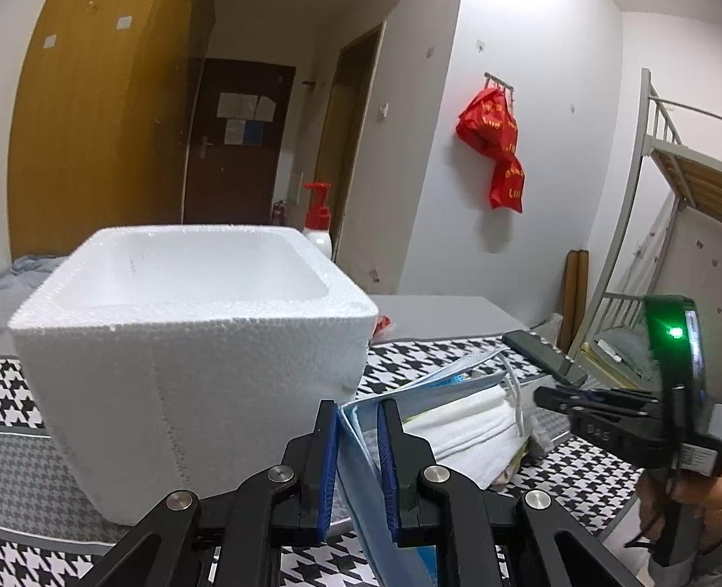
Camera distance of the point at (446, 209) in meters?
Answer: That's 1.48 m.
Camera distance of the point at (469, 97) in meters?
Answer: That's 1.28 m.
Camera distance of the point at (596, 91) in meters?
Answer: That's 1.53 m.
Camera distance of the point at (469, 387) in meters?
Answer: That's 0.14 m.
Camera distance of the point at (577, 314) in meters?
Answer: That's 2.09 m.
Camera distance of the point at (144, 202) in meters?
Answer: That's 1.53 m.
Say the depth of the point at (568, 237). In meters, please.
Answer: The camera is 1.95 m from the point at (568, 237).
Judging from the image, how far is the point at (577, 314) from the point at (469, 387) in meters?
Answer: ~2.49 m
